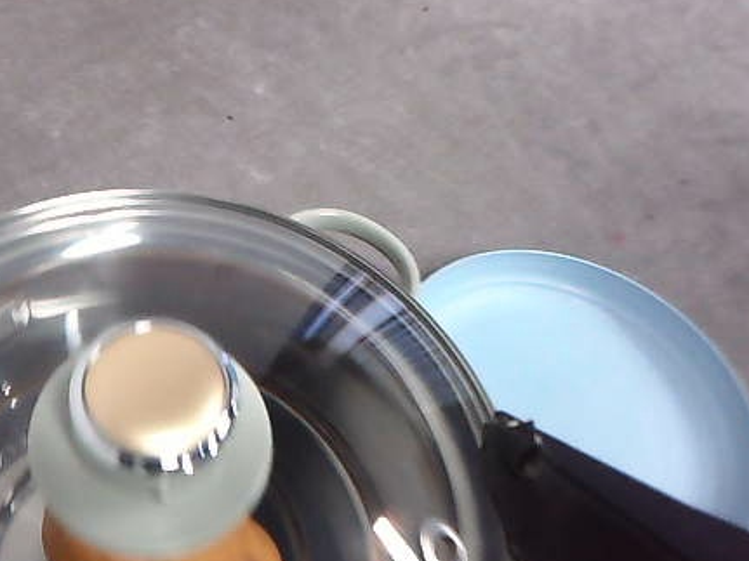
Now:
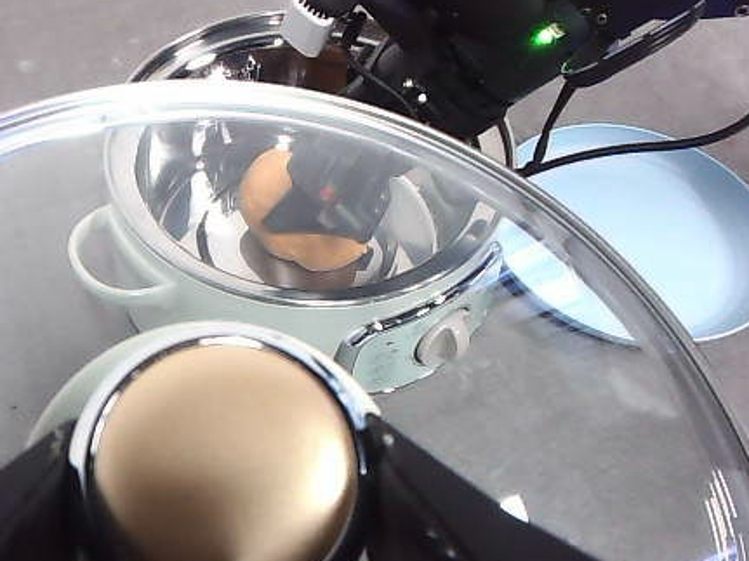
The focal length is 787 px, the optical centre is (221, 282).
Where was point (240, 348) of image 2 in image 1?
moved
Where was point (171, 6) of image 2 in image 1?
out of view
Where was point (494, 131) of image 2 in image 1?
[420, 385]
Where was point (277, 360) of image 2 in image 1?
moved
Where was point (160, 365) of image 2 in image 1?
moved
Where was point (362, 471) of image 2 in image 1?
on the gripper
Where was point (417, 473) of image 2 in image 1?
on the gripper
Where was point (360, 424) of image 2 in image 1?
on the gripper
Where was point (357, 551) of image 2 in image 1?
on the gripper
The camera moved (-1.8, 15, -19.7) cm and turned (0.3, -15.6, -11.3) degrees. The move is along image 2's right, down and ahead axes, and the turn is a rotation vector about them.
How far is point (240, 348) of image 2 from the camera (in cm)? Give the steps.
Match in image 1: it moved, so can't triangulate
Estimated depth ≈ 11.5 cm
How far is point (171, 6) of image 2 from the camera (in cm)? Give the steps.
Match in image 1: out of view, so can't triangulate
Estimated depth ≈ 75.3 cm
